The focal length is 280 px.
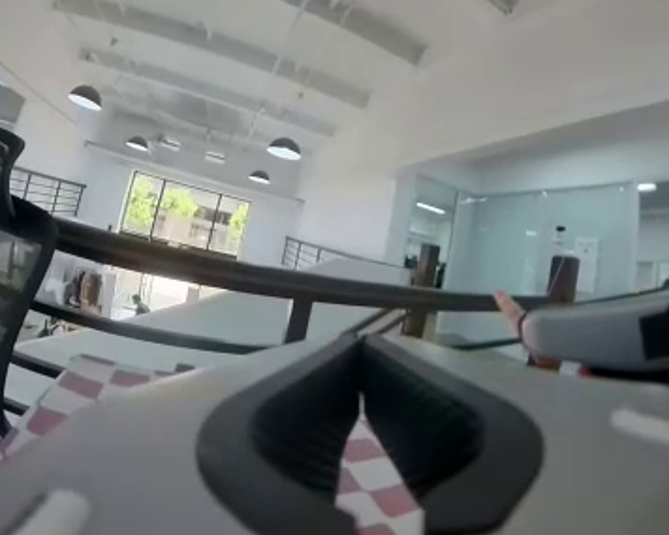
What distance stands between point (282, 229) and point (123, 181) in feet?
12.08

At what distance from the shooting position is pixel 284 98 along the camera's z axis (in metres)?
4.45

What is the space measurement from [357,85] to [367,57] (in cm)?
81.9

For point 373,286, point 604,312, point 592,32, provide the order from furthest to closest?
point 592,32 → point 373,286 → point 604,312

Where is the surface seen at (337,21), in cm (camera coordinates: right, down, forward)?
(-0.6, -284.0, 250.5)

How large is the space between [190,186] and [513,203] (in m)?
5.81

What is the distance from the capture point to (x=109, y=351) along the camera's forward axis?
1.79 m

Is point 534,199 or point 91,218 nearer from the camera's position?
point 534,199

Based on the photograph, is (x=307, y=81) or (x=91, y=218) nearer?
(x=307, y=81)

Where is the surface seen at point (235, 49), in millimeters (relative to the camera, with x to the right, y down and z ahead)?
(-1576, -3187, 3340)

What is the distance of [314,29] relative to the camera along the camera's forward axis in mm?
2777

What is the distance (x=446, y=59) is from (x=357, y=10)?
1.25 metres

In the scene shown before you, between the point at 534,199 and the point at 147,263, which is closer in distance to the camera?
the point at 147,263

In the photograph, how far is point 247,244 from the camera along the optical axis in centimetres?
556.9

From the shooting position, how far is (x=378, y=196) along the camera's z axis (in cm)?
408.9

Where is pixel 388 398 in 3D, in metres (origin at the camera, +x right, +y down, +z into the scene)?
(0.017, 0.045, 0.094)

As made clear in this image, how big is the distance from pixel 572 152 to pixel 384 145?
259.9 centimetres

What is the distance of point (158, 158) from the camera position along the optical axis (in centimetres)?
516.1

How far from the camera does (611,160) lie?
2290mm

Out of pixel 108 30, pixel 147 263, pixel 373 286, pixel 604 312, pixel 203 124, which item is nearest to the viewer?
pixel 604 312

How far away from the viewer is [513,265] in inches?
146.87

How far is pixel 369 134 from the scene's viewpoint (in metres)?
4.20

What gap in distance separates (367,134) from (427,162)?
5.270 feet
